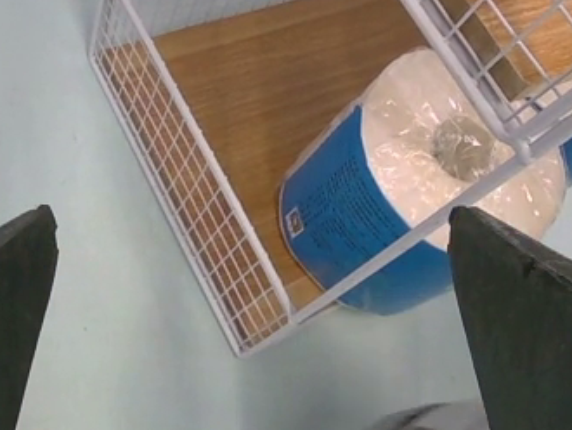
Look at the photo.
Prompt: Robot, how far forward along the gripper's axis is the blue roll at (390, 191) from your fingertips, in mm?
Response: About 89 mm along the axis.

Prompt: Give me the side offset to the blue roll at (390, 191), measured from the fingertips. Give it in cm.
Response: Should be 6.0 cm right.

